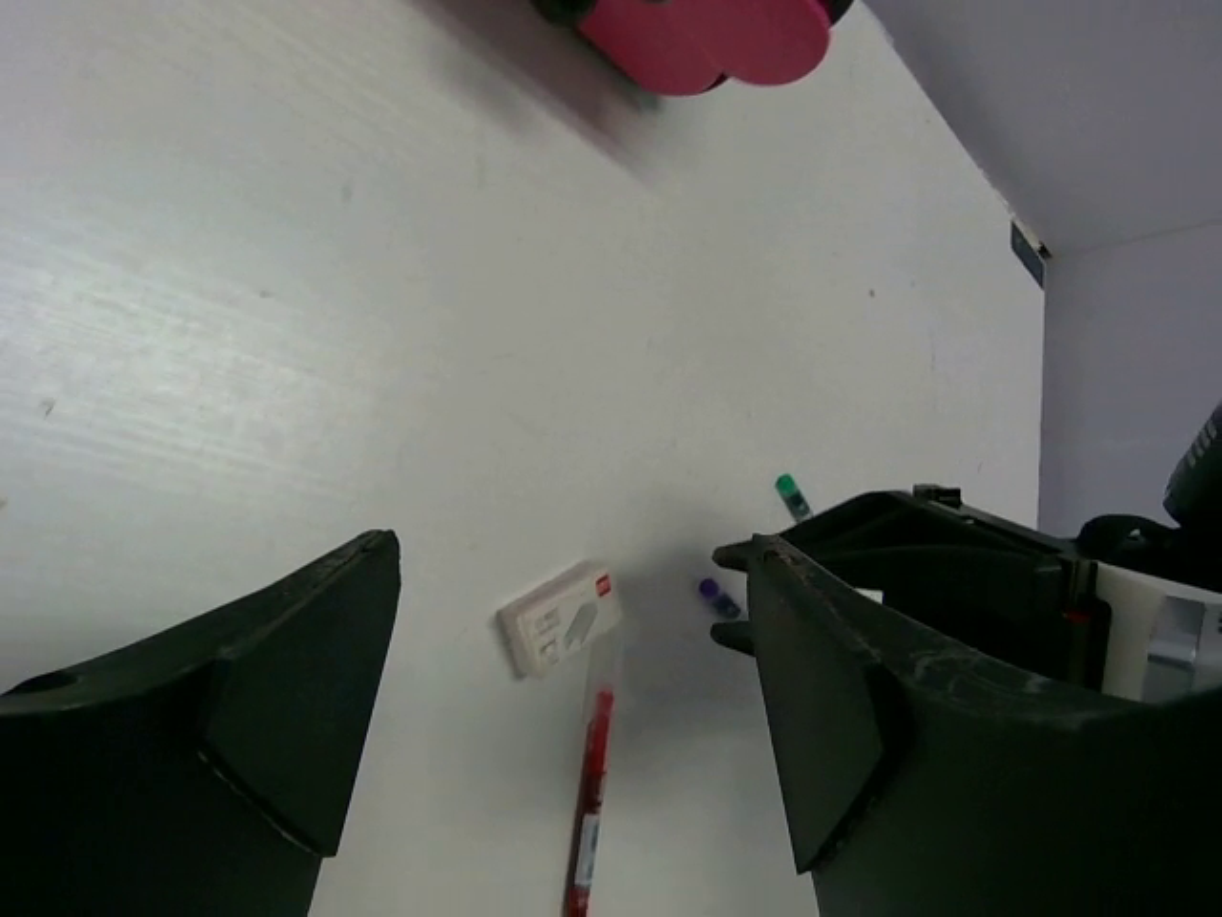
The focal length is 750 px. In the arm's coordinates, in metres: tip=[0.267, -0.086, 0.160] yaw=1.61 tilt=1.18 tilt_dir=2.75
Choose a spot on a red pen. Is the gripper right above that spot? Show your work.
Red pen: pixel (600, 725)
Going straight down, the gripper lands at: (273, 549)
Error right in the image ≈ 0.150 m
Error up in the image ≈ -0.080 m
Image right, in the arm's axes = (cos(yaw), sin(yaw)) = (cos(1.61), sin(1.61)) = (-0.039, 0.999)
Image up, in the arm's axes = (-sin(yaw), cos(yaw)) = (-0.999, -0.039)
Move = error right * image right + error up * image up = 0.150 * (-0.039, 0.999) + (-0.080) * (-0.999, -0.039) = (0.074, 0.153) m
New position = tip + move = (0.267, -0.086) + (0.074, 0.153) = (0.341, 0.067) m
Length of the move = sqrt(0.074^2 + 0.153^2) = 0.170 m
Lined up (within 0.02 m)? 0.170 >= 0.02, so no
